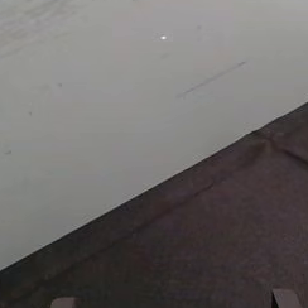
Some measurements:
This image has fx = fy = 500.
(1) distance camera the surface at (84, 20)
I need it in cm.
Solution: 65.3 cm
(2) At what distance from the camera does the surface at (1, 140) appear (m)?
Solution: 0.683 m
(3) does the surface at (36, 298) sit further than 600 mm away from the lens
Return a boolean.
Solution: False
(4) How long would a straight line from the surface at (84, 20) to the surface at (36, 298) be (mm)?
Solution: 391 mm
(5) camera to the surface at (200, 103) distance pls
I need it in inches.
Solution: 29.6 in
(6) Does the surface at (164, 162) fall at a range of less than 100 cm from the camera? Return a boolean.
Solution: True
